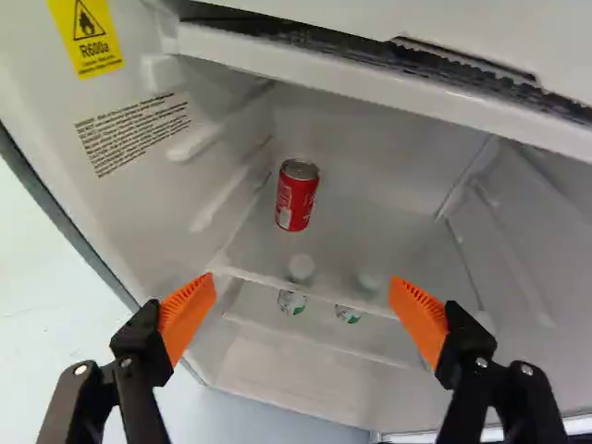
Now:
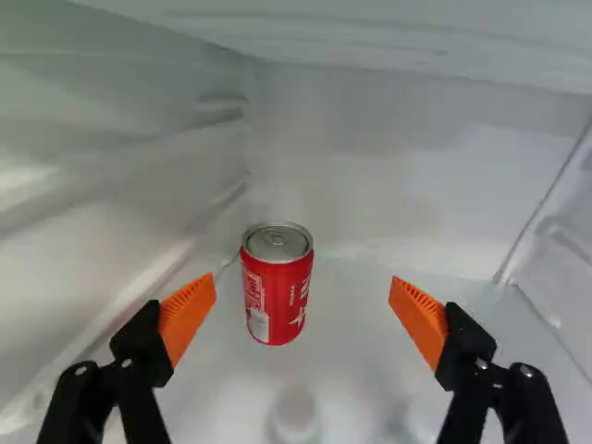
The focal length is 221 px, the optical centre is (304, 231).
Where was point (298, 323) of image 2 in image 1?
[306, 219]
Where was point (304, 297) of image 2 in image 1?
[311, 203]
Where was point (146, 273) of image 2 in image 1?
[231, 179]
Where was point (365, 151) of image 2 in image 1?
[359, 116]
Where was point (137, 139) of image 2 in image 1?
[236, 105]
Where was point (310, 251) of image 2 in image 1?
[317, 176]
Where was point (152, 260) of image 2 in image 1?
[233, 173]
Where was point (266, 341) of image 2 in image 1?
[287, 228]
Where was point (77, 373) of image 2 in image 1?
on the gripper
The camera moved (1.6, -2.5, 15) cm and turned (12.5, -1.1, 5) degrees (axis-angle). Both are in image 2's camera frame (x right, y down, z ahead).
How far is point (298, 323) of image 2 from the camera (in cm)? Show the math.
Same point in image 1: (306, 219)
Lens distortion: small
Without the rotation = (306, 219) rotated by (-12.5, 1.1, -5) degrees = (311, 267)
Shift in y = 267 - 323 = -56 px
Pixels from centre = 267 - 231 = 36 px
Depth = (focal length * move down - pixels from centre * move ahead) / shift = (221 * (-2.5) - 36 * 15) / (-56) = (-552.5 - 540) / (-56) = -1092.5 / (-56) = 19.5 cm
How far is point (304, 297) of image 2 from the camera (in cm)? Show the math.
Same point in image 1: (311, 203)
Lens distortion: small
Without the rotation = (311, 203) rotated by (-12.5, 1.1, -5) degrees = (315, 251)
Shift in y = 251 - 297 = -46 px
Pixels from centre = 251 - 231 = 20 px
Depth = (focal length * move down - pixels from centre * move ahead) / shift = (221 * (-2.5) - 20 * 15) / (-46) = (-552.5 - 300) / (-46) = -852.5 / (-46) = 18.5 cm
